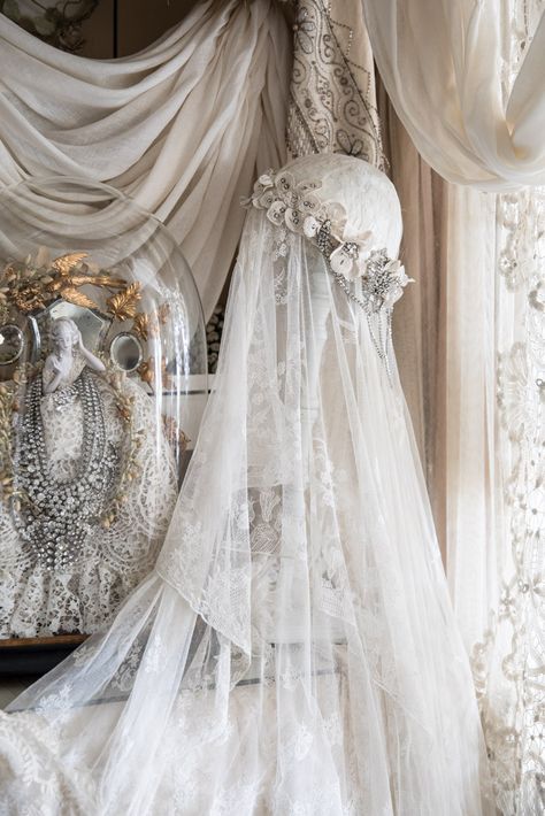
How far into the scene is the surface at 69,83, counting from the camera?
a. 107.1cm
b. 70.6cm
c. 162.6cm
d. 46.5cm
c
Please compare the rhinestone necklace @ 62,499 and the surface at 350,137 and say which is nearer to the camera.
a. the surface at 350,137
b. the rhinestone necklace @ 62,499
b
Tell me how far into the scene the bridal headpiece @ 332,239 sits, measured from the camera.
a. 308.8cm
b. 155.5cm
b
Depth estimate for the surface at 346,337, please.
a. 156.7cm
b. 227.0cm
a
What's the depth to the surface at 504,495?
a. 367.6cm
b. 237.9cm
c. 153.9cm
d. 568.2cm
c
